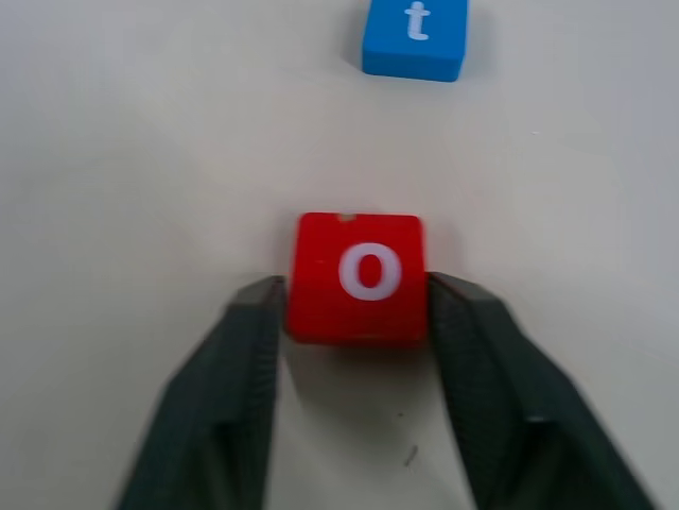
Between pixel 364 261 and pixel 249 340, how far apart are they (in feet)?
0.122

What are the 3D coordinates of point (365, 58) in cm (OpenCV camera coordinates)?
(1.0, -6.2, 13.1)

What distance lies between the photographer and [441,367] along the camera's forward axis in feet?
0.287

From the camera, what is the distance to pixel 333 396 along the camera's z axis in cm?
10.0

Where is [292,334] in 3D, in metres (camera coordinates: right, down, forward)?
(-0.009, 0.018, 0.093)

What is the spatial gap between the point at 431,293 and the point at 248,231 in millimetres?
52

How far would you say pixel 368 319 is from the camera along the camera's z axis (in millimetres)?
92

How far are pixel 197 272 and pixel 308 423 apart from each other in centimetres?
4.8

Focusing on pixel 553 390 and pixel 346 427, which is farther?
pixel 346 427

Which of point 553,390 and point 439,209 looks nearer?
point 553,390

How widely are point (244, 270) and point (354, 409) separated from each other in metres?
0.045

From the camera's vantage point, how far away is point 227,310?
0.076 metres

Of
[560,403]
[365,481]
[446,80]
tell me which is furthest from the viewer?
[446,80]

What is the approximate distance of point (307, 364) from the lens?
0.342 ft

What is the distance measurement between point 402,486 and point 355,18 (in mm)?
145

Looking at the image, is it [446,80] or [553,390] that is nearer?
[553,390]

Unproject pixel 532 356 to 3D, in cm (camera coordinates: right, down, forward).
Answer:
(3.2, 1.6, 6.6)

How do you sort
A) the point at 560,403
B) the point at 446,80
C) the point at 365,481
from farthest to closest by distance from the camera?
the point at 446,80 → the point at 365,481 → the point at 560,403

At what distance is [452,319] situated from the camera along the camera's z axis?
8.3cm

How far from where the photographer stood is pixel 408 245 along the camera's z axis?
99 millimetres

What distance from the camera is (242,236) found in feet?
0.379

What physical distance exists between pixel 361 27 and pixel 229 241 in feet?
0.295

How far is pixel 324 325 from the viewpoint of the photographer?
93 mm
